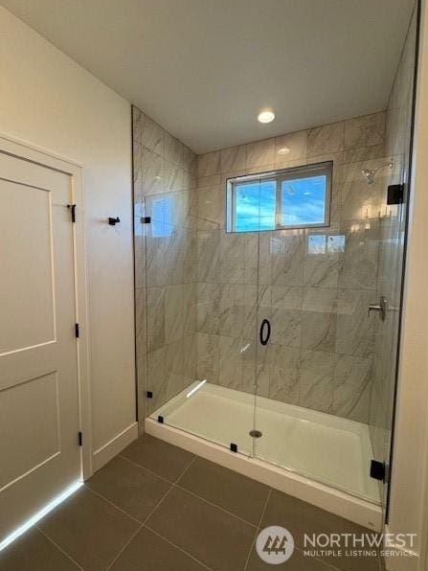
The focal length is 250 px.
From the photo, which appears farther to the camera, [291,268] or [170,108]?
[291,268]

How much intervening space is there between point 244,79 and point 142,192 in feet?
3.58

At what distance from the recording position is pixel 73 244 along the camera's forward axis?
1.56 metres

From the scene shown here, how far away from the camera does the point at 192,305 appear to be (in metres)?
2.88

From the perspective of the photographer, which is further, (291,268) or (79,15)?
(291,268)

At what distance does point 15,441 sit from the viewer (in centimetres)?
137

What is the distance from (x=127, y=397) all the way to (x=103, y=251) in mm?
1179

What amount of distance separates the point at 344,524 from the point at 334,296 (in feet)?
5.07

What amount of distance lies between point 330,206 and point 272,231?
21.8 inches

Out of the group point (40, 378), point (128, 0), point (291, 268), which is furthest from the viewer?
point (291, 268)

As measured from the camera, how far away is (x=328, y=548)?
1.31 m

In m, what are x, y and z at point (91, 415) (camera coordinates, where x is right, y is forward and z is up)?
(-0.85, 1.75, -0.90)

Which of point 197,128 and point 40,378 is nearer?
point 40,378

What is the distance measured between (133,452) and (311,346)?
1757 millimetres

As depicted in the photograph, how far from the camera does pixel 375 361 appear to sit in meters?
2.00

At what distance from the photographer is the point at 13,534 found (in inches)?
53.6

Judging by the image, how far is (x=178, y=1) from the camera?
119 cm

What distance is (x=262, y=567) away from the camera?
122 centimetres

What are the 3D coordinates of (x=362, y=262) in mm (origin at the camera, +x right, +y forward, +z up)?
(1265, 2136, 200)

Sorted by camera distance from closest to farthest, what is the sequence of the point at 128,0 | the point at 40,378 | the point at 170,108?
the point at 128,0 < the point at 40,378 < the point at 170,108

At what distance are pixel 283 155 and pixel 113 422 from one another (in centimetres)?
274

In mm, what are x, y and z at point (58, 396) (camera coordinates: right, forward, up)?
(-957, 1561, -683)

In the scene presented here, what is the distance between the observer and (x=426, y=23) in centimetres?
100
